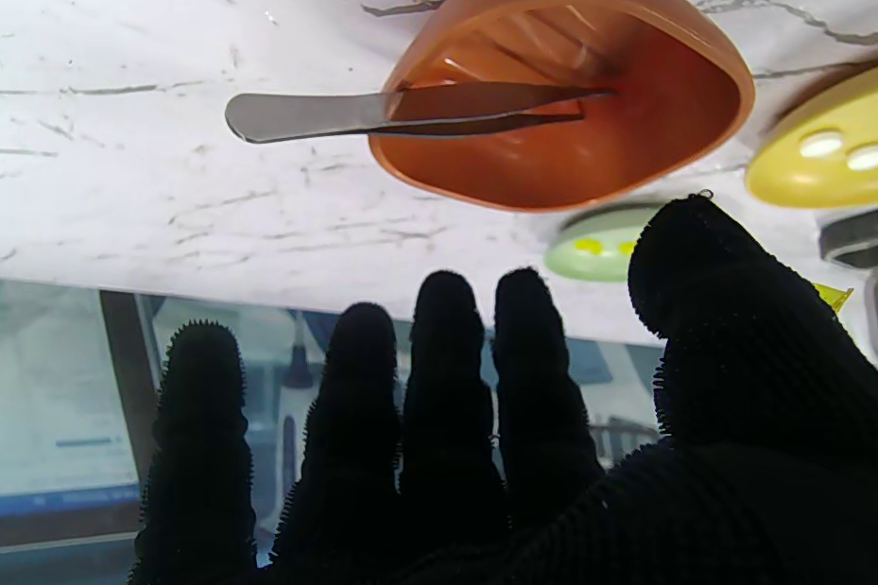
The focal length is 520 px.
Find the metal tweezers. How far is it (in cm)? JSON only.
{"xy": [465, 109], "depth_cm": 13.5}
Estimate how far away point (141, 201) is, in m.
0.280
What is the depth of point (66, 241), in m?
0.341
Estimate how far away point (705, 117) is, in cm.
14.8
